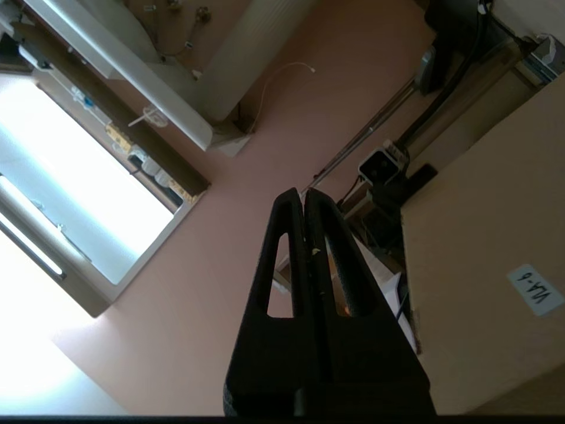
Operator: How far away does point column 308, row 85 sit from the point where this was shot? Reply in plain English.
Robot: About 4 feet.
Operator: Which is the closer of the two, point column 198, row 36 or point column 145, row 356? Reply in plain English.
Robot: It looks like point column 198, row 36 is nearer.
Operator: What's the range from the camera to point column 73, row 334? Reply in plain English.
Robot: I'd estimate 6 feet.
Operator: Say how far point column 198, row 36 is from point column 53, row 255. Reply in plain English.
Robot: Around 4 feet.
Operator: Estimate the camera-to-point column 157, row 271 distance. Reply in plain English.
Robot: Depth: 5 feet.
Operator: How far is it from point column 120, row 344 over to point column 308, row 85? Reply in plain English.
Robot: About 5 feet.
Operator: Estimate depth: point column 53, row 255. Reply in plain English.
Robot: Somewhere near 6 feet.
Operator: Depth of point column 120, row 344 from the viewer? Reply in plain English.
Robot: Somewhere near 6 feet.
